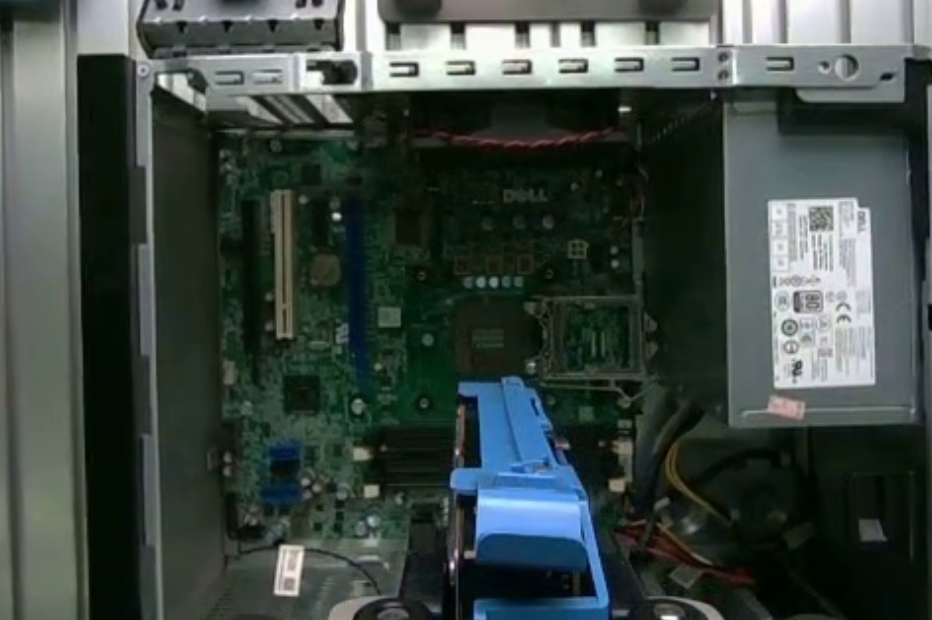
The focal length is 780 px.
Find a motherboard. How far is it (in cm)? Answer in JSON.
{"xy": [395, 273], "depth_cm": 45.9}
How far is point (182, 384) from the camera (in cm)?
37.7
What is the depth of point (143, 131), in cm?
30.8
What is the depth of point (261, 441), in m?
0.458
